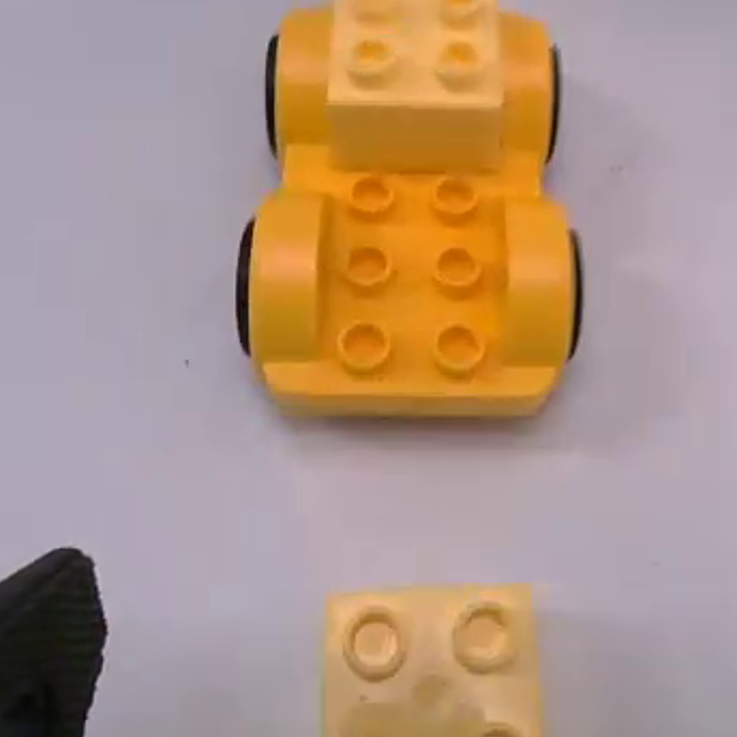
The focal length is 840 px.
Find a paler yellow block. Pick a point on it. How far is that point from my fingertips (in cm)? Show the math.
Where the fingertips would meet: pixel (454, 592), depth ≈ 9.5 cm
Paler yellow block: pixel (433, 669), depth ≈ 12.6 cm
Ahead = object depth - fingertip depth = 12.6 - 9.5 = 3.1 cm
Right of the fingertips ≈ -0.3 cm
Down from the fingertips ≈ 2.3 cm
Distance = √(ahead² + right² + down²) = √(3.1² + (-0.3)² + 2.3²) = 3.9 cm
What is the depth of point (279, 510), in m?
0.156
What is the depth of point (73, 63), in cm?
20.8
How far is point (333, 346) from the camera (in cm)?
15.0
